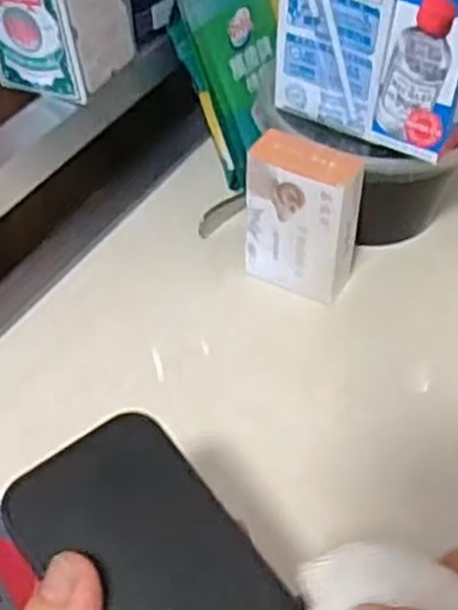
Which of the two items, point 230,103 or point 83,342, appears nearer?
point 83,342

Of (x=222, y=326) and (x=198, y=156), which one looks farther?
(x=198, y=156)

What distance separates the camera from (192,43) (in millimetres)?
500

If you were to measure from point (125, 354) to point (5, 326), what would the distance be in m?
0.07

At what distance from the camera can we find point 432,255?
519 mm

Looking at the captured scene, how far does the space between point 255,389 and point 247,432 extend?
1.17 inches

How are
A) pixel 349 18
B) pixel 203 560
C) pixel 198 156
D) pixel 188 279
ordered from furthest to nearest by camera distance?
1. pixel 198 156
2. pixel 188 279
3. pixel 349 18
4. pixel 203 560

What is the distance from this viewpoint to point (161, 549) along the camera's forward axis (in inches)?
10.36

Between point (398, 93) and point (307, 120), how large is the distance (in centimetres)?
6.4

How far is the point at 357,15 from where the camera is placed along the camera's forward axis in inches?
16.86

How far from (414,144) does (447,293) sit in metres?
0.10

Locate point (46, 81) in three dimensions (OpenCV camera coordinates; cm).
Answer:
(-9.8, -12.0, 46.4)

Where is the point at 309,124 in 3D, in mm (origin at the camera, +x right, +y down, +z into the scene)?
(48, -104, 482)

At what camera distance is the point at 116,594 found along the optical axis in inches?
10.00

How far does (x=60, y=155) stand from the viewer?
0.47 m

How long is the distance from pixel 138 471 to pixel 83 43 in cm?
26.4

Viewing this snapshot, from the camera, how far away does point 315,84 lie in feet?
1.52

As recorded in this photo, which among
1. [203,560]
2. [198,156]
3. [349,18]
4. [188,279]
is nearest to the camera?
[203,560]

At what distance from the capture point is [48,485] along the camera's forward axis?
0.27 meters

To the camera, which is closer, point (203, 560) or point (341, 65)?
point (203, 560)

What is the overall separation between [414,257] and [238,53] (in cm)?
16.7

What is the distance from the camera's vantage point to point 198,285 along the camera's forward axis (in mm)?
489

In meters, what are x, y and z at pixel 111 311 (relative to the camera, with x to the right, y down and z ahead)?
(-0.067, 0.005, 0.475)
